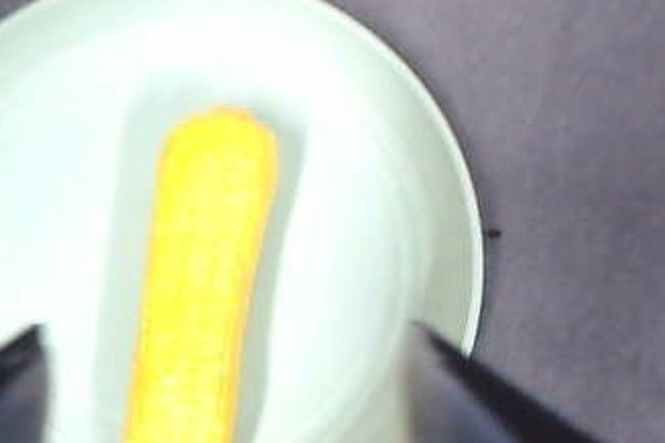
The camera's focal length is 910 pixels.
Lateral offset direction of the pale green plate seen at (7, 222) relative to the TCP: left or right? Left.
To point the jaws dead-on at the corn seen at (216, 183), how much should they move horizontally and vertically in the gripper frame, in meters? Left 0.004 m; down 0.035 m.
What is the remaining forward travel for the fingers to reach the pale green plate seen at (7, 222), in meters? Roughly 0.180 m.
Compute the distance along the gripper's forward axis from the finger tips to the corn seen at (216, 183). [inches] Roughly 5.9 in.
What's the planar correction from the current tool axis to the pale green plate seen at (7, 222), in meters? Left 0.078 m; down 0.062 m.
